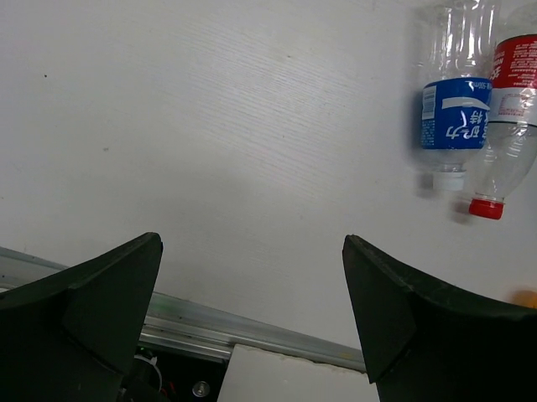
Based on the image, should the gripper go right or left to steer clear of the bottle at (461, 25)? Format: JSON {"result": "left"}
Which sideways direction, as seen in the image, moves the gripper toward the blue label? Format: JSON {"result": "right"}
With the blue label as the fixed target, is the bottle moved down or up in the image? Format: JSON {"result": "down"}
